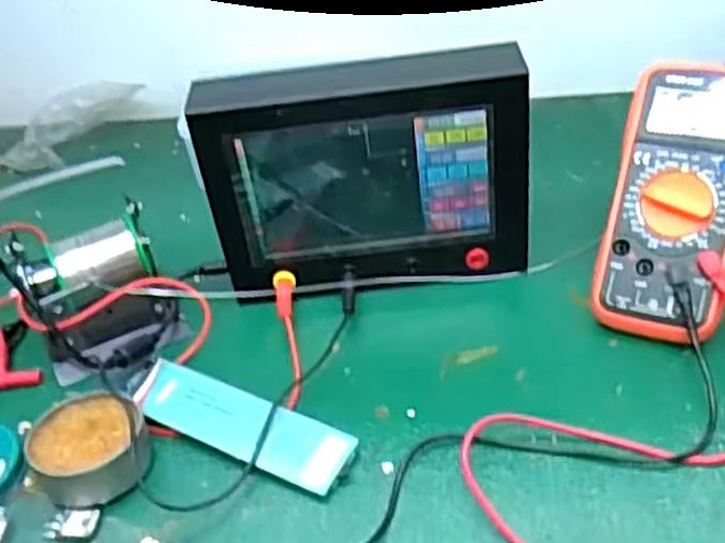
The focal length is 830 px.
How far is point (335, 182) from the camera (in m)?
0.515
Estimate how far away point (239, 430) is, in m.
0.482
